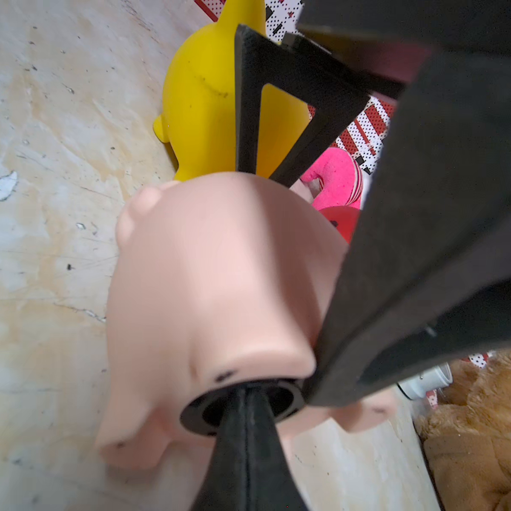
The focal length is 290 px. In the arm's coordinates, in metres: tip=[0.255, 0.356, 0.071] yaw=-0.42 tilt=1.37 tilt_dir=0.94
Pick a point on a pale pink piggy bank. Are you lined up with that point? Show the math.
Pale pink piggy bank: at (230, 261)
Going straight down, the gripper lands at: (244, 414)
Error right in the image ≈ -0.039 m
Error up in the image ≈ 0.019 m
Image right, in the arm's axes = (cos(yaw), sin(yaw)) = (cos(-0.42), sin(-0.42)) = (0.913, -0.408)
Image up, in the arm's axes = (-sin(yaw), cos(yaw)) = (0.408, 0.913)
Move = error right × image right + error up × image up = -0.039 × (0.913, -0.408) + 0.019 × (0.408, 0.913) = (-0.028, 0.033) m
Target = tip + move = (0.255, 0.356) + (-0.028, 0.033) = (0.227, 0.389) m
Distance to move = √((-0.028)² + 0.033²) = 0.043 m
Lined up (within 0.02 m)? 0.043 ≥ 0.02, so no
